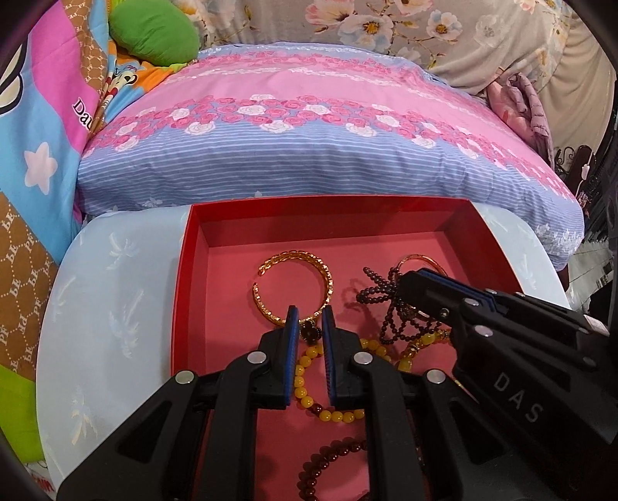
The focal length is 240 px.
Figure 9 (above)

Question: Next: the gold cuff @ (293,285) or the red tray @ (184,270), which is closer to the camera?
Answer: Looking at the gold cuff @ (293,285) and the red tray @ (184,270), what sits nearer the lens is the red tray.

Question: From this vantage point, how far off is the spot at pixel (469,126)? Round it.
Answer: Relative to the camera, the spot at pixel (469,126) sits at a depth of 40 cm.

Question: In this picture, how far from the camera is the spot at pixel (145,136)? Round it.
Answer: The camera sees the spot at pixel (145,136) at a depth of 22 cm.

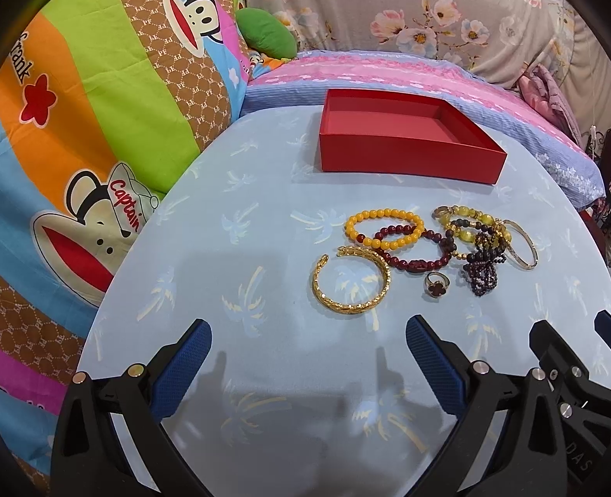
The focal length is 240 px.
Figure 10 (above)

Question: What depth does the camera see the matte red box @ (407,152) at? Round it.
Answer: The matte red box @ (407,152) appears at a camera distance of 23 cm.

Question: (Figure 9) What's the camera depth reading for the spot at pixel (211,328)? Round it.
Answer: The spot at pixel (211,328) sits 15 cm from the camera.

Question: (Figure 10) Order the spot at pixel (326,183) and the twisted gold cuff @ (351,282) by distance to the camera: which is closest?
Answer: The spot at pixel (326,183) and the twisted gold cuff @ (351,282) differ in depth, and the closer of them is the twisted gold cuff @ (351,282).

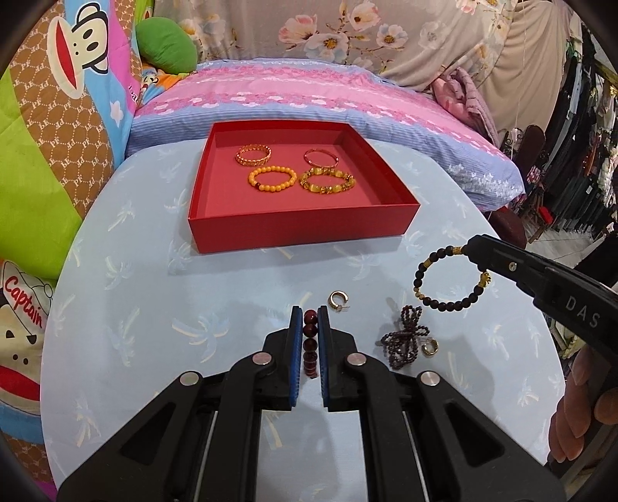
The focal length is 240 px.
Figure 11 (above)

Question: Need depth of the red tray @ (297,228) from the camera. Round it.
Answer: In this image, the depth of the red tray @ (297,228) is roughly 23 cm.

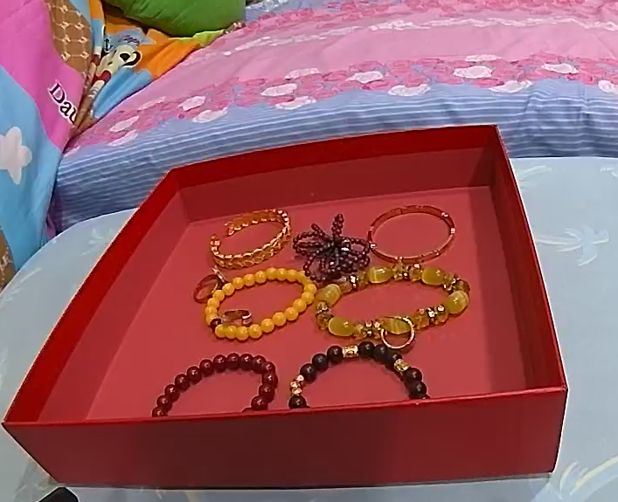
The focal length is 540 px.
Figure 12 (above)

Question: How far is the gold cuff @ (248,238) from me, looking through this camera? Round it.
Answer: The camera's distance to the gold cuff @ (248,238) comes out to 38 cm.

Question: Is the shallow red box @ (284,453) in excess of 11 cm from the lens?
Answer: Yes

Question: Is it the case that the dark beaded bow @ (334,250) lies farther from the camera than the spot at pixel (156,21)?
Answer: No

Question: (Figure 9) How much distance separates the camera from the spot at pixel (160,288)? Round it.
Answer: From the lens, the spot at pixel (160,288) is about 16 cm away.

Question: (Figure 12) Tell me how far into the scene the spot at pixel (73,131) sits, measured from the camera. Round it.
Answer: The distance from the camera to the spot at pixel (73,131) is 62 cm.

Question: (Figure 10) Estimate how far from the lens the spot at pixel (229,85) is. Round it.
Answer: The distance between the lens and the spot at pixel (229,85) is 40 cm.

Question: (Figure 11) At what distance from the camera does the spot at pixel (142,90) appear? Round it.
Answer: Measured from the camera, the spot at pixel (142,90) is 40 cm away.

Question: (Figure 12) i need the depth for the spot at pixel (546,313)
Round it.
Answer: As far as I can tell, the spot at pixel (546,313) is 19 cm from the camera.

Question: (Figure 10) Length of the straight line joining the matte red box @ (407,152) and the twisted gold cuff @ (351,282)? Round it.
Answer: The distance of the matte red box @ (407,152) from the twisted gold cuff @ (351,282) is about 16 cm.

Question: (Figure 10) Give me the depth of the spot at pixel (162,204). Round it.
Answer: The distance between the lens and the spot at pixel (162,204) is 27 cm.

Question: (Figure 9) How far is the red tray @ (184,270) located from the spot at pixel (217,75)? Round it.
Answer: Measured in 3D, the distance from the red tray @ (184,270) to the spot at pixel (217,75) is 48 cm.

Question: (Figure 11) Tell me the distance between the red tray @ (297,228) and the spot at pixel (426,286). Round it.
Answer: The 3D distance between the red tray @ (297,228) and the spot at pixel (426,286) comes to 16 cm.

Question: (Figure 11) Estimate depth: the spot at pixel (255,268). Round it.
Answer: Measured from the camera, the spot at pixel (255,268) is 23 cm away.

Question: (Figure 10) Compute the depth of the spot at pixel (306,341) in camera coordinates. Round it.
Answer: The camera depth at the spot at pixel (306,341) is 15 cm.

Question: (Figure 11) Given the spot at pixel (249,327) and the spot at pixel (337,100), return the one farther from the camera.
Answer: Measured from the camera, the farther of the spot at pixel (249,327) and the spot at pixel (337,100) is the spot at pixel (337,100).

